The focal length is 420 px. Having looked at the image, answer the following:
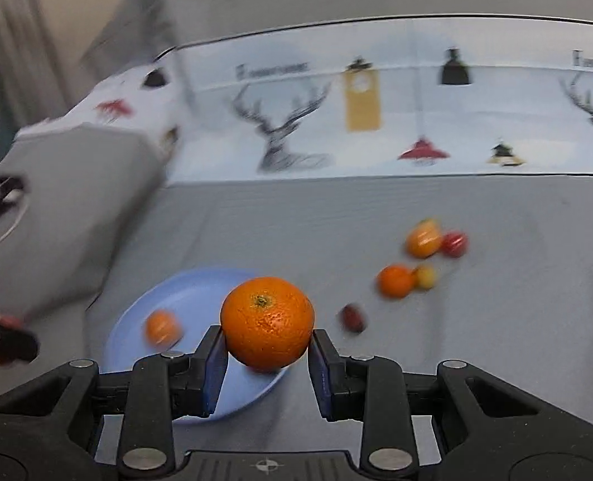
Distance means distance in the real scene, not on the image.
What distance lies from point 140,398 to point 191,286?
40.7 cm

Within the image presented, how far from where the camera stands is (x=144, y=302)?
0.45 meters

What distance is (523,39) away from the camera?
58.6cm

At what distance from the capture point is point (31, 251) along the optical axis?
399 millimetres

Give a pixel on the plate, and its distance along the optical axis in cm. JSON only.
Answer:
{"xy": [139, 313], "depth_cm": 44.1}

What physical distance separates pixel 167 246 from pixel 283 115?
331 millimetres

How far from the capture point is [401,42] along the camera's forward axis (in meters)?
0.65

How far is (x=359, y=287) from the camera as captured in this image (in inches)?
17.88

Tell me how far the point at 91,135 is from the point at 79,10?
640 millimetres

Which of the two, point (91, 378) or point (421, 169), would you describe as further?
point (421, 169)

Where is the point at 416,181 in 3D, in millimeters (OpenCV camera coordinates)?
(180, -88, 603)

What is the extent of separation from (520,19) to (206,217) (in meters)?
0.63

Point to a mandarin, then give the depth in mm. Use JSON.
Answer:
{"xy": [267, 321], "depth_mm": 130}

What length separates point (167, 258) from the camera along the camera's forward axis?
0.55m

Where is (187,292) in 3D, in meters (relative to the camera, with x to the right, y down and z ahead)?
(-0.126, 0.060, 0.470)

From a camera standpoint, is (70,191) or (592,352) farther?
(70,191)

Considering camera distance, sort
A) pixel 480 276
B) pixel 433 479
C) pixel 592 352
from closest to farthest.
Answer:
pixel 433 479, pixel 592 352, pixel 480 276

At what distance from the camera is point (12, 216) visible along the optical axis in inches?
16.17

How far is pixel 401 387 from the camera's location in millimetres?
84
